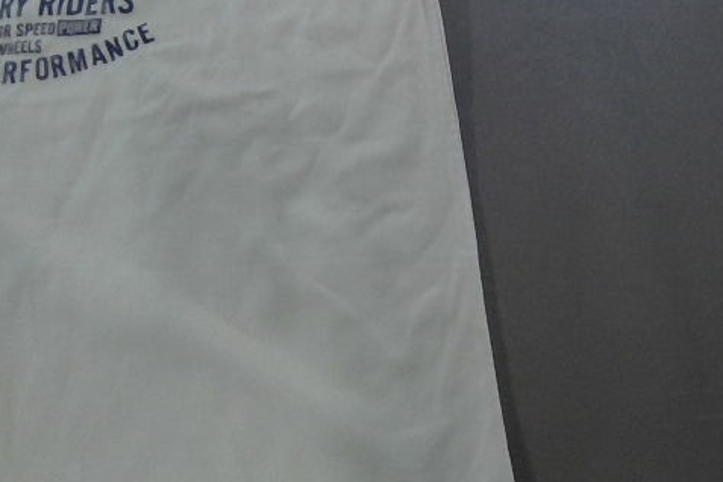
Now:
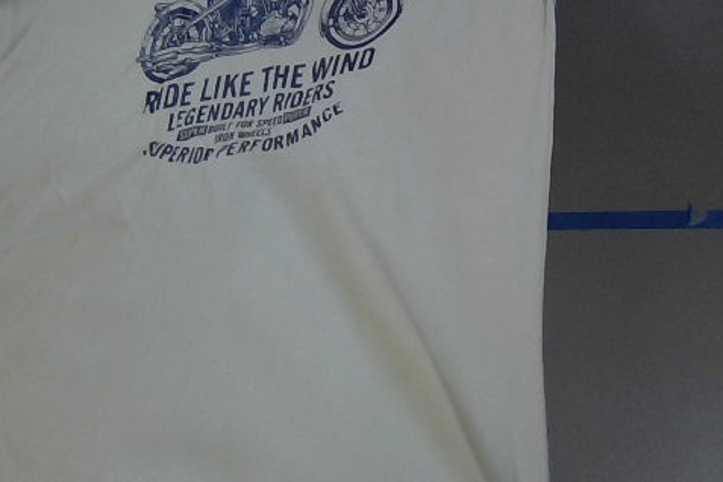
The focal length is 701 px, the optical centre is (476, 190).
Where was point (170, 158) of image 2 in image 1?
out of view
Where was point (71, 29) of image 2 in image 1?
out of view
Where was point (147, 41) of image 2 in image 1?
out of view
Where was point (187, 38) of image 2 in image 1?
out of view
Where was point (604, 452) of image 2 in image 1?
out of view
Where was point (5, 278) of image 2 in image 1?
out of view
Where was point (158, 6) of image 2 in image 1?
out of view
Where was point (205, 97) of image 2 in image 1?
out of view
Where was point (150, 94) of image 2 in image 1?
out of view
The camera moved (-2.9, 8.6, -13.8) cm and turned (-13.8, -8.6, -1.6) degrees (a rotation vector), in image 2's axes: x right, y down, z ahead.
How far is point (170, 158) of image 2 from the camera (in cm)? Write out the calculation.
In image 1: out of view, so can't triangulate
Depth: about 43.9 cm
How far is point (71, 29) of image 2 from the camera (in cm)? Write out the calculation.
In image 1: out of view, so can't triangulate
Depth: about 46.1 cm
